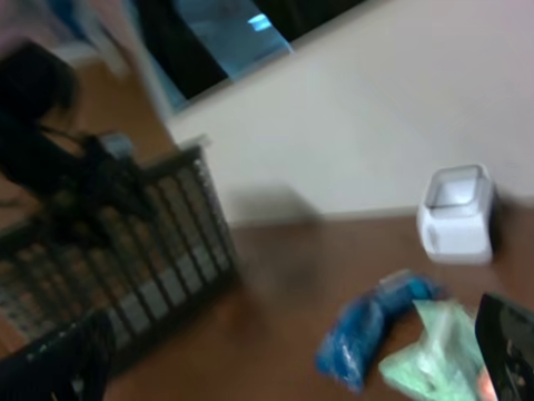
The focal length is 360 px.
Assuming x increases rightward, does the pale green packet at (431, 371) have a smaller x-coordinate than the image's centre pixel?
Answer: no
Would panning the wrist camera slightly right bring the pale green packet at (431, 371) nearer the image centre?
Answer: yes
